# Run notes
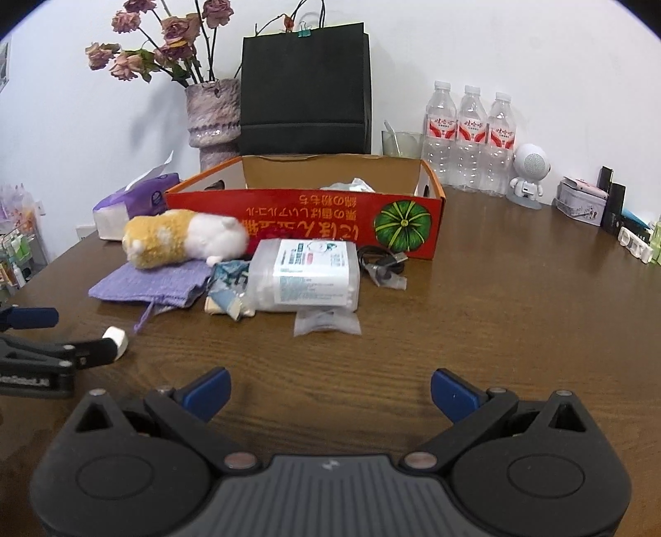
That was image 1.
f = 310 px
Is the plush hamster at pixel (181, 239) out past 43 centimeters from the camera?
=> no
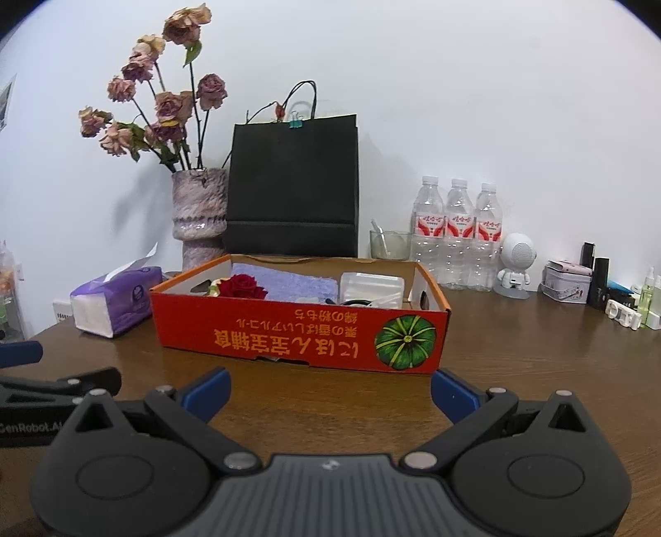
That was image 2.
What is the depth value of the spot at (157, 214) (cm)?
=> 70.3 centimeters
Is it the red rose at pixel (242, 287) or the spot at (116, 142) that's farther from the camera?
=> the spot at (116, 142)
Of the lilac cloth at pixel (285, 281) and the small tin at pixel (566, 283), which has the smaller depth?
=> the lilac cloth
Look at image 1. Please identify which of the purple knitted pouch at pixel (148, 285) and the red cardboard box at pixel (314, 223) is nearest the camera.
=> the purple knitted pouch
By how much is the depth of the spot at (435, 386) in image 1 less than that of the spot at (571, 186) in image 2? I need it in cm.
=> 39.5 centimeters
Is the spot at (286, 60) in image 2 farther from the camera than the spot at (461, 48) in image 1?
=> yes
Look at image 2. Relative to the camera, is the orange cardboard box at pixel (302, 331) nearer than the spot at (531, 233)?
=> yes
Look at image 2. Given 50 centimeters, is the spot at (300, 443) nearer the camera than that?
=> yes
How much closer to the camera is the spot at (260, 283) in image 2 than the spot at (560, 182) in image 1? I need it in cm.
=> 14.6 centimeters
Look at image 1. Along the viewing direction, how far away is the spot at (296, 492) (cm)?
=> 4.7 centimeters
